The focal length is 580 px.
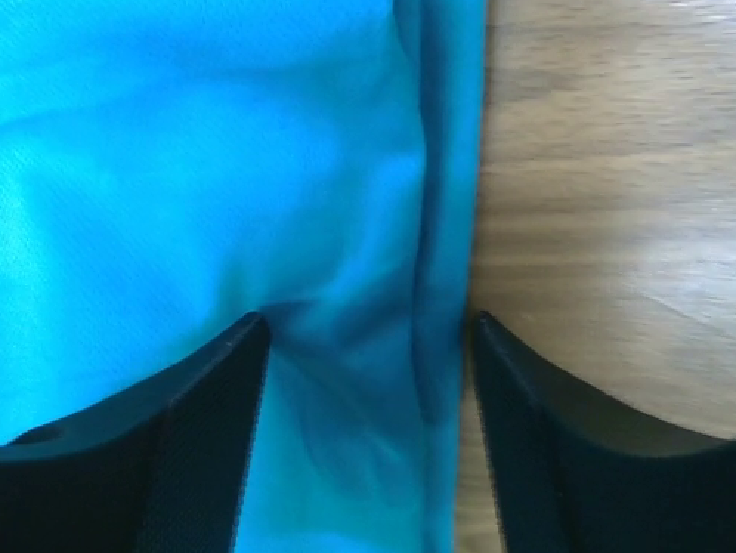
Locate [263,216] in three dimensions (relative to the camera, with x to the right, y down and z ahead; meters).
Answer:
(-0.023, -0.014, 0.131)

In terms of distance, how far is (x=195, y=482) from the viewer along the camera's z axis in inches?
3.84

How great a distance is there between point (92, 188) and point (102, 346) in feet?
0.13

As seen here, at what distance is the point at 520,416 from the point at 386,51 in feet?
0.24

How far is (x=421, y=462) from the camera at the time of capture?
0.15m

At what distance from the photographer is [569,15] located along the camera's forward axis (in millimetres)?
119

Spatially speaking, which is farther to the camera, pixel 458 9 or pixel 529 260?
pixel 529 260

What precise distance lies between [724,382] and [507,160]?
76 millimetres

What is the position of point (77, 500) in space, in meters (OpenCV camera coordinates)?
(-0.030, 0.023, 0.062)

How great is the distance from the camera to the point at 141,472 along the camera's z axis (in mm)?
77

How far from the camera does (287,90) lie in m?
0.12

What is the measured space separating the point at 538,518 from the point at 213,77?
104 millimetres

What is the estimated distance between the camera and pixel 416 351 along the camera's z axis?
14.7 cm

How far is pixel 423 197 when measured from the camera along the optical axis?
135mm

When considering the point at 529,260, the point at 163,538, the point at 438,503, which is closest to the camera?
the point at 163,538

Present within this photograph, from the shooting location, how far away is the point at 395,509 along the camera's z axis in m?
0.15

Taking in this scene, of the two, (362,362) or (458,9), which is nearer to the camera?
(458,9)

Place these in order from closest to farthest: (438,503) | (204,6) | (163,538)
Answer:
(163,538)
(204,6)
(438,503)

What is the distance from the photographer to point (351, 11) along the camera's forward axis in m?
0.11

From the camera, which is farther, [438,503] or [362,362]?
[438,503]

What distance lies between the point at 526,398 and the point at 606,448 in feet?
0.09

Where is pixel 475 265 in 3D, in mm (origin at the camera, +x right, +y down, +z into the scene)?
(27, -3, 145)

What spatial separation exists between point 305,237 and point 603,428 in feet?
0.25
